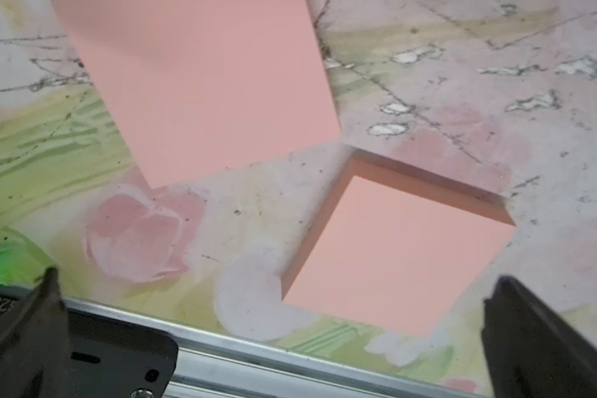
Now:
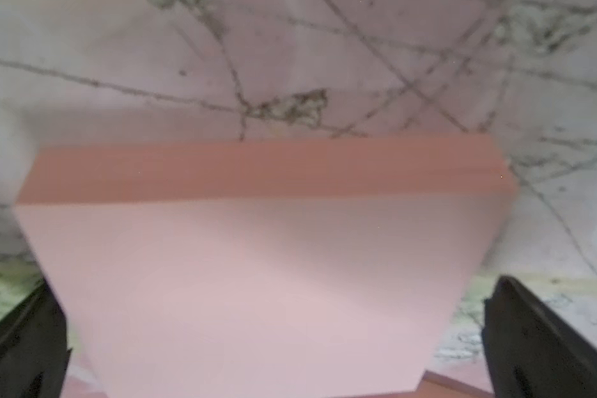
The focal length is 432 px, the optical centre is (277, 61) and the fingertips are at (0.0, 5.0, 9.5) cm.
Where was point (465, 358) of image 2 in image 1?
[401, 134]
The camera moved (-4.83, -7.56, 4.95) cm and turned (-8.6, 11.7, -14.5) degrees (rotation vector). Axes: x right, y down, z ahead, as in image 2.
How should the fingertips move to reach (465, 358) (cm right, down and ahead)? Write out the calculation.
In image 1: (401, 134)
Lens distortion: small
Corrected for the turn = (401, 134) rotated by (8.6, -11.7, 14.5) degrees = (296, 84)
Shift in y = 84 - 358 = -274 px
Pixels from centre = 84 - 61 = 23 px
Depth = (focal length × move down - pixels from centre × move ahead) / shift = (432 × (-7.56) - 23 × 4.95) / (-274) = (-3265.92 - 113.85) / (-274) = -3379.77 / (-274) = 12.3 cm
Right of the camera ≈ 5.4 cm
Down from the camera ≈ 8.0 cm
Offset = (right, down, depth) - fingertips = (5.4, 8.0, 12.3) - (0.0, 5.0, 9.5) = (5.4, 3.0, 2.8) cm
If I closed now, would that point be between the fingertips? no
